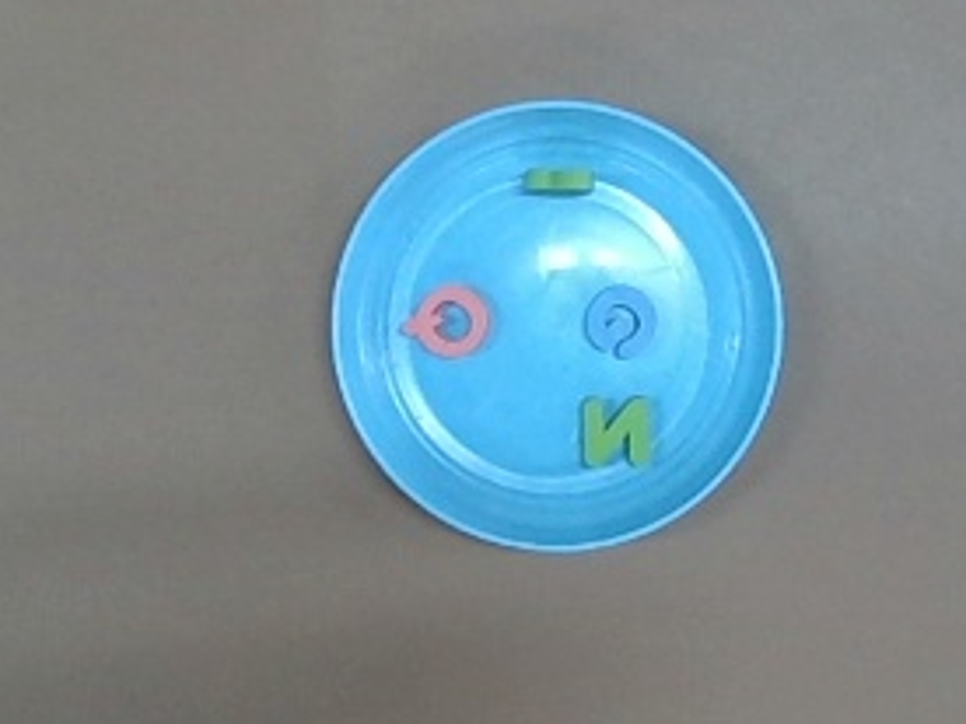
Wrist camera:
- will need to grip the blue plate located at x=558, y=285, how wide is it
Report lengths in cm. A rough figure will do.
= 20
